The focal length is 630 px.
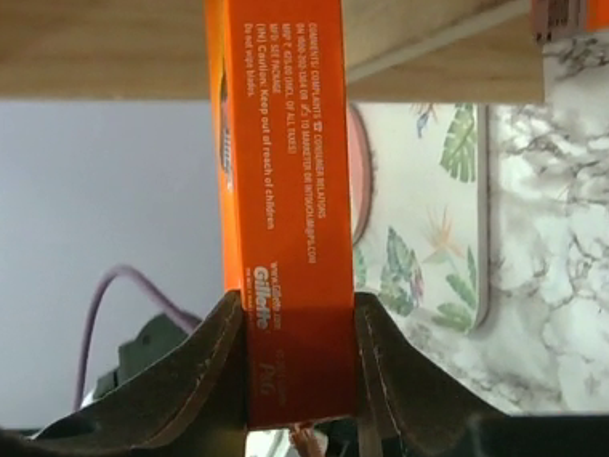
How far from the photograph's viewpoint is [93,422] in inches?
2.98

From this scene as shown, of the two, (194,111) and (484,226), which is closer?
(484,226)

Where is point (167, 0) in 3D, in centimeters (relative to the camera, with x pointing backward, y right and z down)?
(-38.7, -8.4, -14.0)

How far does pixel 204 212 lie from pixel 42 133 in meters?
0.24

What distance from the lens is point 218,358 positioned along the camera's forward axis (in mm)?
101

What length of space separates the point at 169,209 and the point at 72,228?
0.13 m

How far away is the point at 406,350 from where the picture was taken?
0.339ft

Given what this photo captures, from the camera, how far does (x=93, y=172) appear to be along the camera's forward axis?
87.6 centimetres

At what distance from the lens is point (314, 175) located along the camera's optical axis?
13.0 cm

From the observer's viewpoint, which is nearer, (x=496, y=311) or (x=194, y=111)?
(x=496, y=311)

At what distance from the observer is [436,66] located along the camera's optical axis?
0.45 metres

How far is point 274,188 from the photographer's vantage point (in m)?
0.13

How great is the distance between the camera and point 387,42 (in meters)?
0.28

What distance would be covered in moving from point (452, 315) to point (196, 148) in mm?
464

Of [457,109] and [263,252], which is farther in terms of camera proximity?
[457,109]

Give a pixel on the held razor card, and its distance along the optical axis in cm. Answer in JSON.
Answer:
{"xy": [279, 74], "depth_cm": 12.9}

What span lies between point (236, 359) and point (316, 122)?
5.0cm

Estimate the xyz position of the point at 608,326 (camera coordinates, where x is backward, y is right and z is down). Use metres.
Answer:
(-0.441, 0.218, 0.070)
